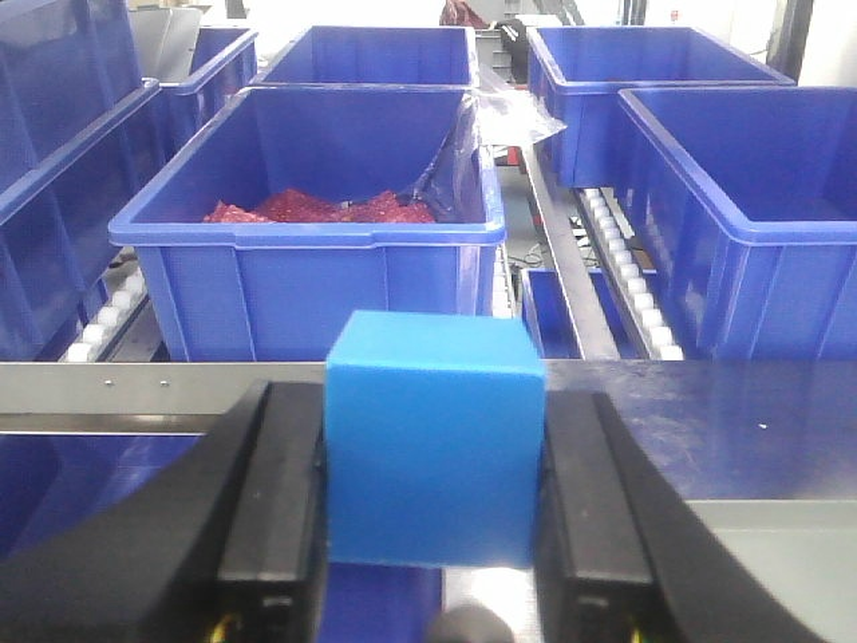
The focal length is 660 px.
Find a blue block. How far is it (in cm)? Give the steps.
Pixel: (431, 469)
Edges: (427, 567), (438, 315)
Size in pixels = sqrt((438 - 427)^2 + (567 - 315)^2) = 252 px
Real size ≈ 4.3 cm
Distance = focal length * real size / size in pixels = 660 * 4.3 / 252 = 11.3 cm
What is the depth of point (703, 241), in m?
0.644
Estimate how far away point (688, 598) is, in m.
0.069
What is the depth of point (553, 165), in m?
1.030
